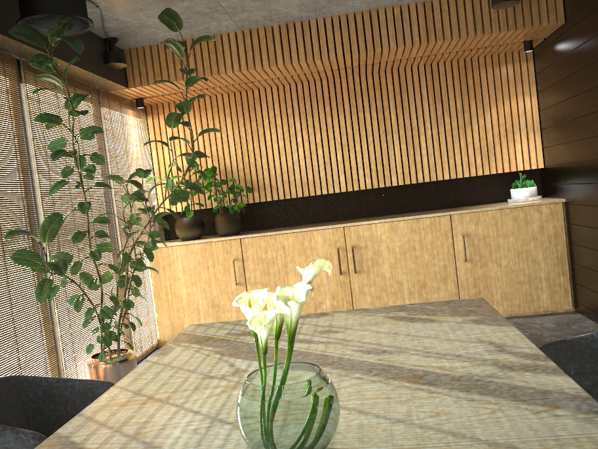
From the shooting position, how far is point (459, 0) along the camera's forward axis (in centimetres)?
598

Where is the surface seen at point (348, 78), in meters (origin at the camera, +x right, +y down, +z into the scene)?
(0.62, -1.82, 7.27)

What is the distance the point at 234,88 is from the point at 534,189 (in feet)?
12.5

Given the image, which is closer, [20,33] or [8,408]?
[8,408]

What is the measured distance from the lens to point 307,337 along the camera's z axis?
3022 millimetres

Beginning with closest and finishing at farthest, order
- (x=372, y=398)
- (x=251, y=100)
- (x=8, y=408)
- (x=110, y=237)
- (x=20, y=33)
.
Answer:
(x=372, y=398) < (x=8, y=408) < (x=20, y=33) < (x=110, y=237) < (x=251, y=100)

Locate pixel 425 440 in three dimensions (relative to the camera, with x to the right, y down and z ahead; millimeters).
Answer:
(358, 614, 1657)

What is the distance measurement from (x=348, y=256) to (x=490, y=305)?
3.59 metres

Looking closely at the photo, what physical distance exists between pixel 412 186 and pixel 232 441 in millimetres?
6010

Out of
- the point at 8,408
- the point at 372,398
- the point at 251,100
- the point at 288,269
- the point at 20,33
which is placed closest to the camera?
the point at 372,398

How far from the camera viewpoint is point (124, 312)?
5.35m

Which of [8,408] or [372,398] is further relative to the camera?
[8,408]

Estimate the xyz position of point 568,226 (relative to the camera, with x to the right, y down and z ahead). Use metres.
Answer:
(2.99, 0.03, 6.50)

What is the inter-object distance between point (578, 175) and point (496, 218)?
961 millimetres

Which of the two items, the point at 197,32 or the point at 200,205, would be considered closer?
the point at 197,32

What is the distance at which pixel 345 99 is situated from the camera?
7.29 m

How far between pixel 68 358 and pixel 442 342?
3.63 m

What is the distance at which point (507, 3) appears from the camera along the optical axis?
18.1 ft

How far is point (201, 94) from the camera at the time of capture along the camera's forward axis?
496cm

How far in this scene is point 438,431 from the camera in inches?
67.2

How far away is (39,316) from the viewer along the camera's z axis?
15.2 feet

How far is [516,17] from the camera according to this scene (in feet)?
19.5

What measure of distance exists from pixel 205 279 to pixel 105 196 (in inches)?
63.0
